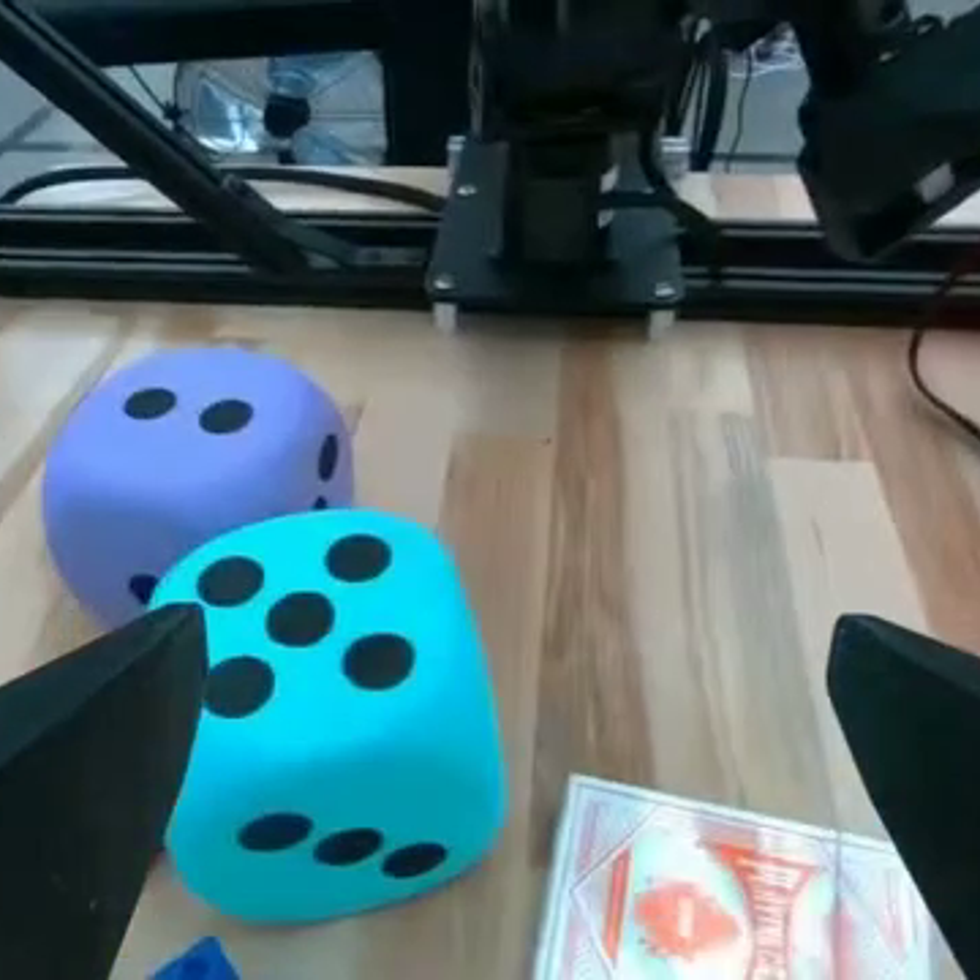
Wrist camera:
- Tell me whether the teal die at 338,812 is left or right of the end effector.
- It's left for the teal die at 338,812.
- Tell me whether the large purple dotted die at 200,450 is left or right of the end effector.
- It's left for the large purple dotted die at 200,450.
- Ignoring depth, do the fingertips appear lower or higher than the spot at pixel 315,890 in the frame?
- The fingertips are higher in the frame.
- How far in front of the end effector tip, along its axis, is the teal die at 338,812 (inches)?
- About 2.7 in.
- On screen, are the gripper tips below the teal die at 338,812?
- No.
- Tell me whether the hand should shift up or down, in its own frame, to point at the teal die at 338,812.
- In gripper coordinates, the vertical direction toward the teal die at 338,812 is down.
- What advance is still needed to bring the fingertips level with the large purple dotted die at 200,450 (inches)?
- 6.2 in forward.
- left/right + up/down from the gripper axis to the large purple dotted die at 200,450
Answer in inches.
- In the end effector's frame, pointing the fingers straight at the large purple dotted die at 200,450 calls for a shift of 3.2 in left and 1.0 in down.
